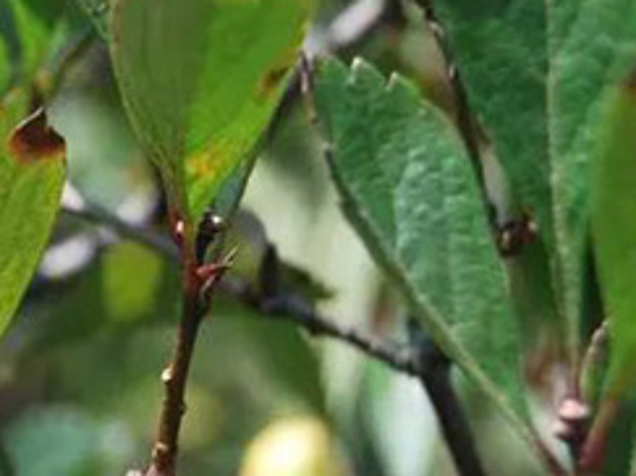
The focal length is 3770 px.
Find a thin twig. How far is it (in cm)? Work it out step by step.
Location: (247, 291)
Edges: (64, 202), (417, 370)
Span in pixels = sqrt((417 - 64)^2 + (370 - 202)^2) = 391 px
Real span: about 3.6 cm
Depth = focal length * real span / span in pixels = 3770 * 3.6 / 391 = 34.7 cm
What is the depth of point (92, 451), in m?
0.459
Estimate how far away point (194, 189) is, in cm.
25.6
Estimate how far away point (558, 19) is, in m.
0.280
